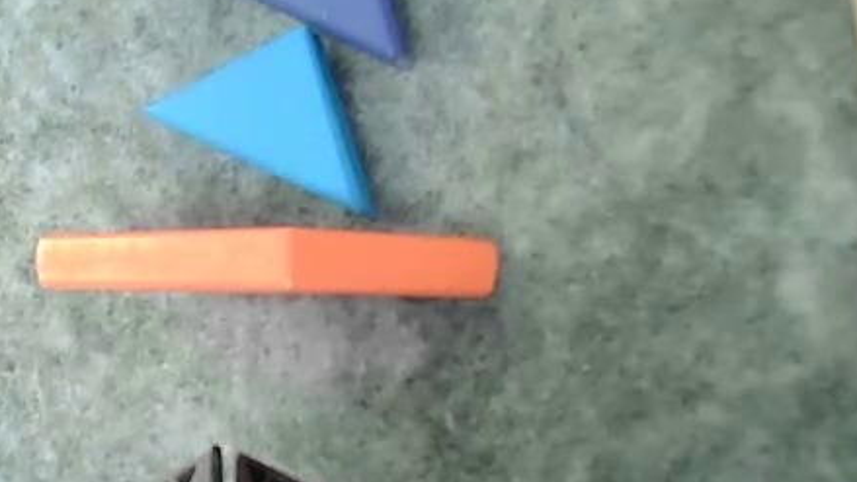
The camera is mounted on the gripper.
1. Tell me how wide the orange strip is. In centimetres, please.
about 1.0 centimeters
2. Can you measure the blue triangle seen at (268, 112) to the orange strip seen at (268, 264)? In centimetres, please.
about 4.3 centimeters
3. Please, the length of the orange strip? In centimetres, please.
about 8.4 centimeters
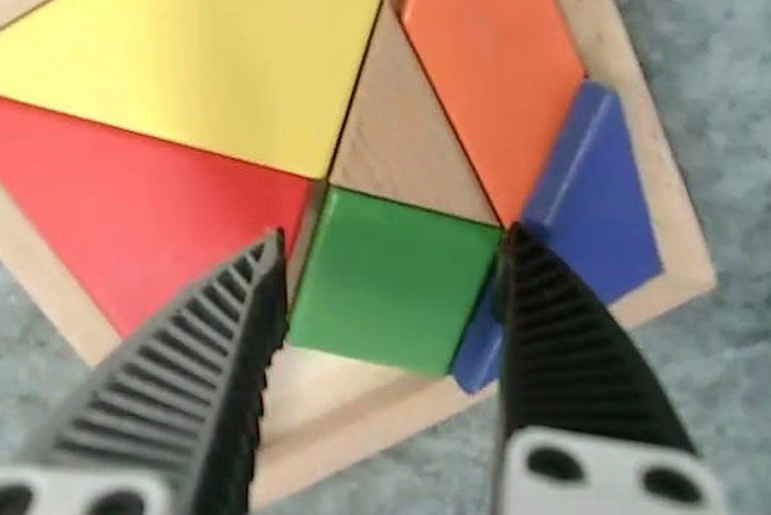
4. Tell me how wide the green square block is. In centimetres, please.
about 3.2 centimeters
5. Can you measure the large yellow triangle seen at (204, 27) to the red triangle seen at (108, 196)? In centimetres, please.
about 3.5 centimeters
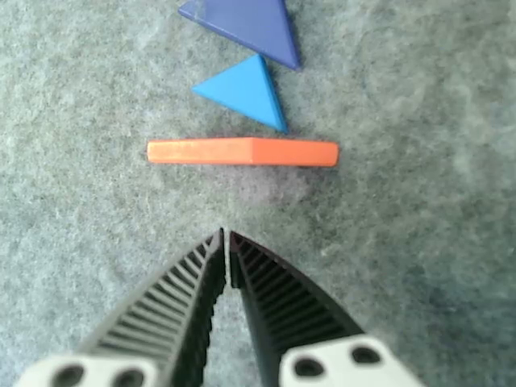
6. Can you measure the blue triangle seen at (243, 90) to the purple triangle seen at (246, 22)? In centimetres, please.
about 3.1 centimeters
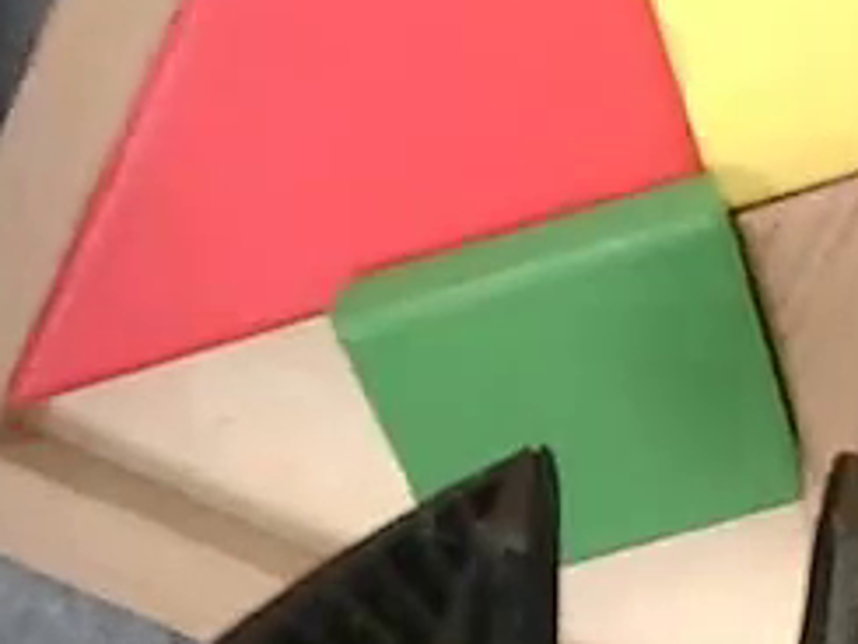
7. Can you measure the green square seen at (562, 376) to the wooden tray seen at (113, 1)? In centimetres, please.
about 5.3 centimeters
